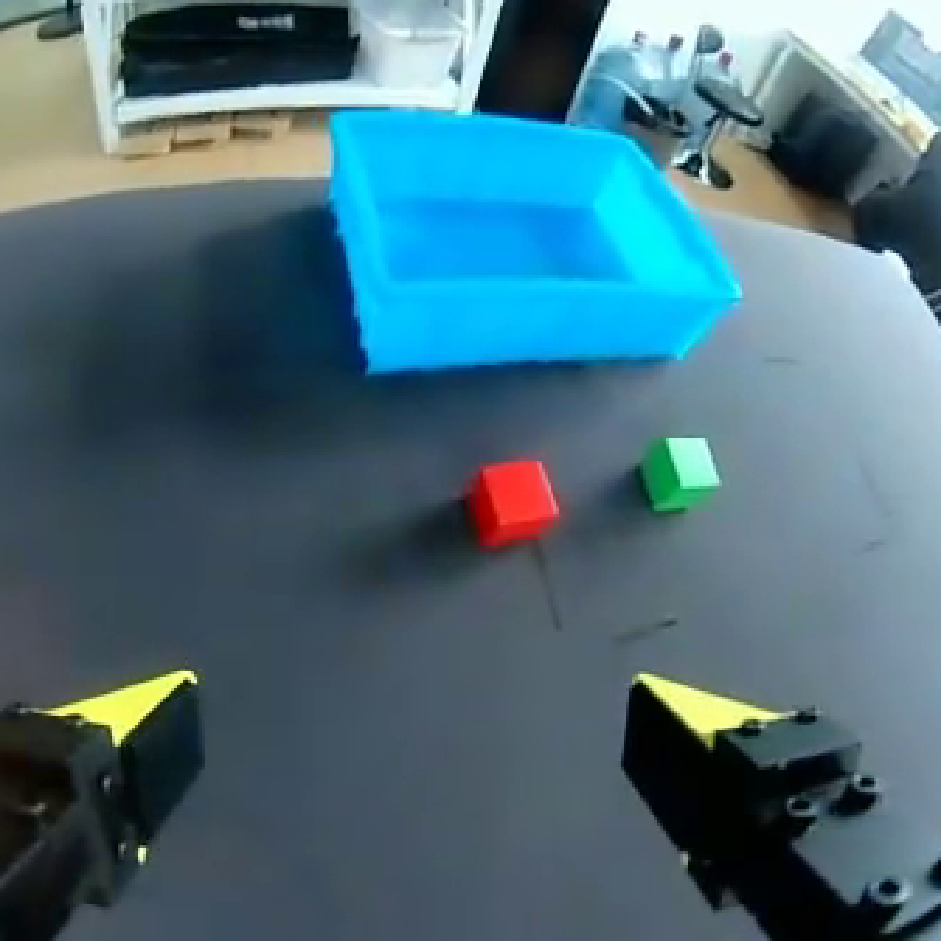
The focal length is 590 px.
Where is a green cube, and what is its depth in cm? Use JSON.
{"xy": [681, 476], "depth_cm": 28.6}
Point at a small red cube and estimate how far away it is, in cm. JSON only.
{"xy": [512, 504], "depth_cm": 26.3}
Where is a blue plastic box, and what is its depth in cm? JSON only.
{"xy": [501, 237], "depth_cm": 38.6}
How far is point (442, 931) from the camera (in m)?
0.19
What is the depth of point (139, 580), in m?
0.25
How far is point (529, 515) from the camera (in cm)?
26.3
